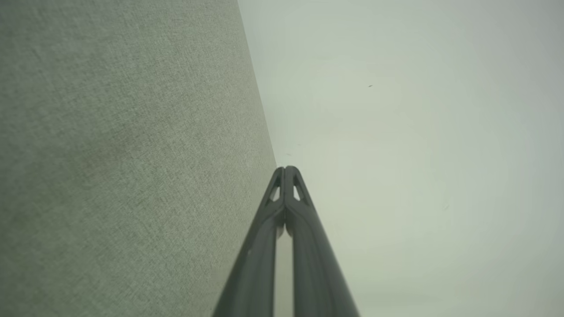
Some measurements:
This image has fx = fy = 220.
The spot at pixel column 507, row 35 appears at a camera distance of 38.8 centimetres.
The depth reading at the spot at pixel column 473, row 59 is 41.3 centimetres.
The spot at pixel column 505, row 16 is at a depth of 37.7 centimetres.
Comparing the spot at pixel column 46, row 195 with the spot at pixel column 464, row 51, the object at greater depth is the spot at pixel column 464, row 51.
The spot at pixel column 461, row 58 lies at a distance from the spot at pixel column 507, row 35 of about 9.2 centimetres.
